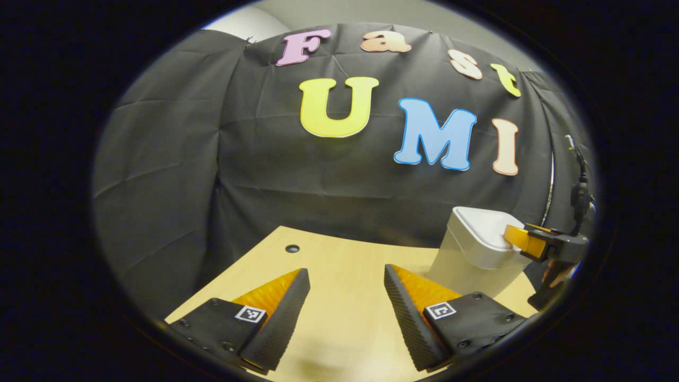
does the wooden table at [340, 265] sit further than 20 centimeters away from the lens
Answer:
Yep
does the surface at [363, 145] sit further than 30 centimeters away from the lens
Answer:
Yep
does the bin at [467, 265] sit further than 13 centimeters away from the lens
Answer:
Yep
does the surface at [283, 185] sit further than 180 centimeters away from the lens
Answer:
Nope
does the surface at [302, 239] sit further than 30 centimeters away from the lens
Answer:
Yep
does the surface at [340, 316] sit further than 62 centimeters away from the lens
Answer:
Nope
